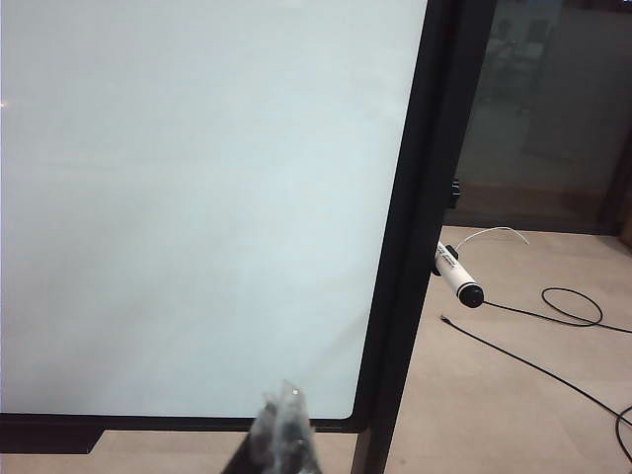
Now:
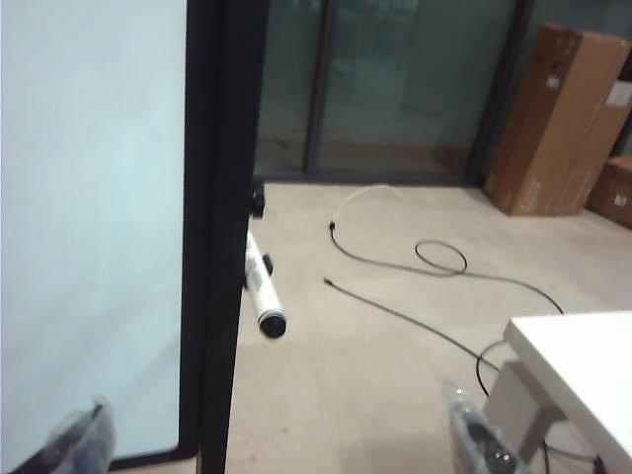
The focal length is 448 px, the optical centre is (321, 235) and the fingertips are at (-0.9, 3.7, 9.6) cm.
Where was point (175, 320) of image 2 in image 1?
[365, 296]
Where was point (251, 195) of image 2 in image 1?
[451, 186]
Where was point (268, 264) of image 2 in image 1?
[453, 252]
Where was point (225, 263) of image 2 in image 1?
[421, 246]
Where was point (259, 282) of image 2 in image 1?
[452, 263]
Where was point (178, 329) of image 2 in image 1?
[368, 304]
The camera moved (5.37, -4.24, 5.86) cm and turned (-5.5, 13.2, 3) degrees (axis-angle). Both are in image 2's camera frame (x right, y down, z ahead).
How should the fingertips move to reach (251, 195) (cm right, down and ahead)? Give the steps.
In image 1: (451, 186)
Lens distortion: small
With the camera's turn undone = (451, 186) rotated by (5.5, -13.2, -3) degrees = (342, 140)
Shift in x = 342 − 251 = 91 px
Pixels from centre = 342 − 321 = 21 px
Depth = (focal length × move right − pixels from centre × move ahead) / shift = (448 × 5.37 − 21 × 5.86) / 91 = (2405.76 − 123.06) / 91 = 2282.7 / 91 = 25.1 cm
Right of the camera = (x − centre x) × depth / focal length = (251 − 321) × 25.1 / 448 = -3.9 cm
Down from the camera = (y − centre y) × depth / focal length = (195 − 235) × 25.1 / 448 = -2.2 cm
From the fingertips = (right, down, depth) − fingertips = (-3.9, -2.2, 25.1) − (-0.9, 3.7, 9.6) = (-3.0, -5.9, 15.5) cm
Would closing now pinch that exact spot? no
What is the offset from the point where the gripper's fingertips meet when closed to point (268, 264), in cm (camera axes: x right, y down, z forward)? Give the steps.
In image 1: (453, 252)
Lens distortion: small
With the camera's turn undone = (453, 252) rotated by (5.5, -13.2, -3) degrees = (346, 205)
Shift in x = 346 − 268 = 78 px
Pixels from centre = 346 − 321 = 25 px
Depth = (focal length × move right − pixels from centre × move ahead) / shift = (448 × 5.37 − 25 × 5.86) / 78 = (2405.76 − 146.5) / 78 = 2259.26 / 78 = 29.0 cm
Right of the camera = (x − centre x) × depth / focal length = (268 − 321) × 29.0 / 448 = -3.4 cm
Down from the camera = (y − centre y) × depth / focal length = (264 − 235) × 29.0 / 448 = 1.9 cm
From the fingertips = (right, down, depth) − fingertips = (-3.4, 1.9, 29.0) − (-0.9, 3.7, 9.6) = (-2.5, -1.8, 19.4) cm
Would closing now pinch that exact spot? no
